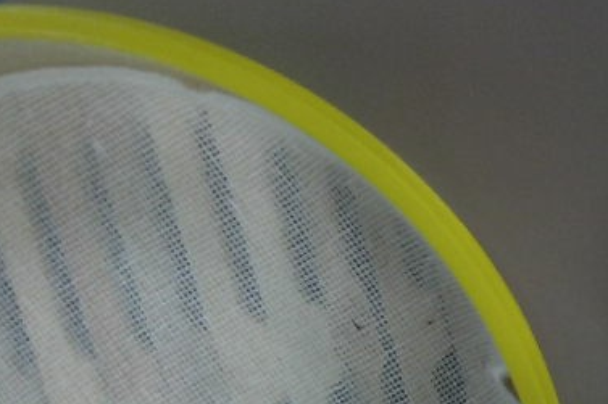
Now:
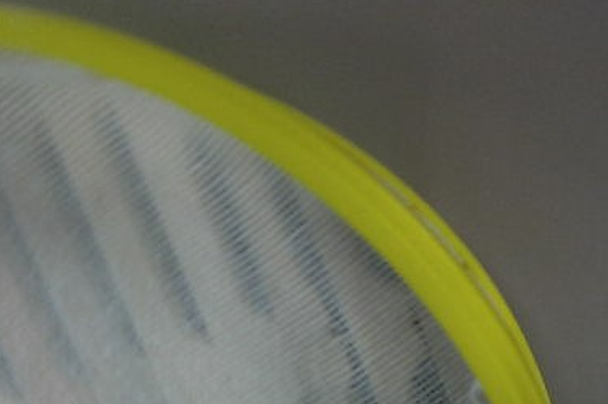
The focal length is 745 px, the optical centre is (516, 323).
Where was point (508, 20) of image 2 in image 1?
[484, 69]
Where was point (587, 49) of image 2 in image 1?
[552, 93]
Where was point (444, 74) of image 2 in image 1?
[429, 117]
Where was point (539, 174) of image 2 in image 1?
[513, 201]
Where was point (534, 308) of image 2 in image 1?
hidden
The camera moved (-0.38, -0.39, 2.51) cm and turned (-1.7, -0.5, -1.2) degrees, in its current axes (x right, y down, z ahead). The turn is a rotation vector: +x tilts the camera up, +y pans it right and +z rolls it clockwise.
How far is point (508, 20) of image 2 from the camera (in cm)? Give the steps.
Match in image 1: (484, 69)
Lens distortion: small
Corrected for the turn = (484, 69) rotated by (1.7, 0.5, 1.2) degrees = (496, 44)
Disparity in y = 44 - 20 = 24 px
Pixels from centre = 44 - 323 = -279 px
Depth = (focal length · move down - pixels from centre · move ahead) / disparity = (745 · (-0.39) - (-279) · 2.51) / 24 = (-290.55 - (-700.29)) / 24 = 409.74 / 24 = 17.1 cm
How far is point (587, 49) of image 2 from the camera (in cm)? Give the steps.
Match in image 1: (552, 93)
Lens distortion: small
Corrected for the turn = (552, 93) rotated by (1.7, 0.5, 1.2) degrees = (564, 69)
Disparity in x = 564 - 587 = -23 px
Pixels from centre = 564 - 516 = 48 px
Depth = (focal length · move right - pixels from centre · move ahead) / disparity = (745 · (-0.38) - 48 · 2.51) / (-23) = (-283.1 - 120.48) / (-23) = -403.58 / (-23) = 17.5 cm
